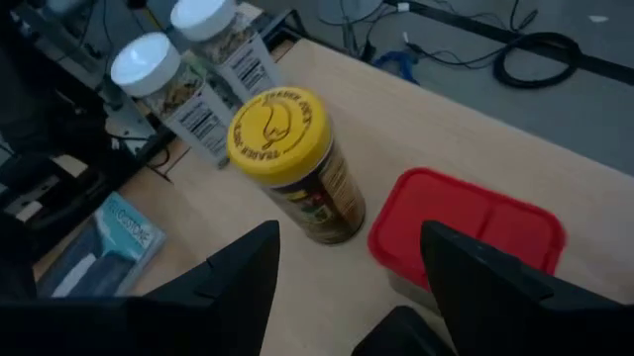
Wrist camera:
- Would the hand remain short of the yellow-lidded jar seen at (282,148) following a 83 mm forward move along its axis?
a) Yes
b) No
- b
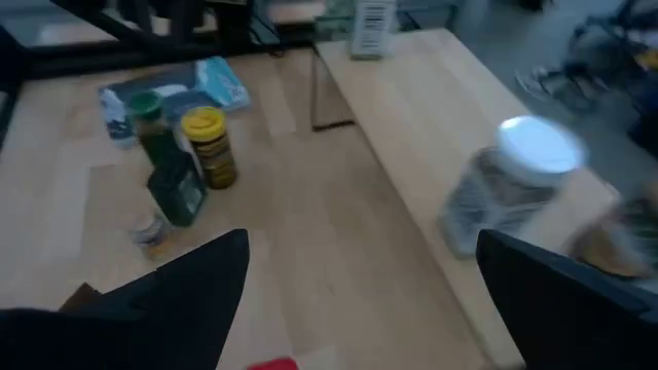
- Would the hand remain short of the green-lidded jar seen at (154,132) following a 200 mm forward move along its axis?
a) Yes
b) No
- a
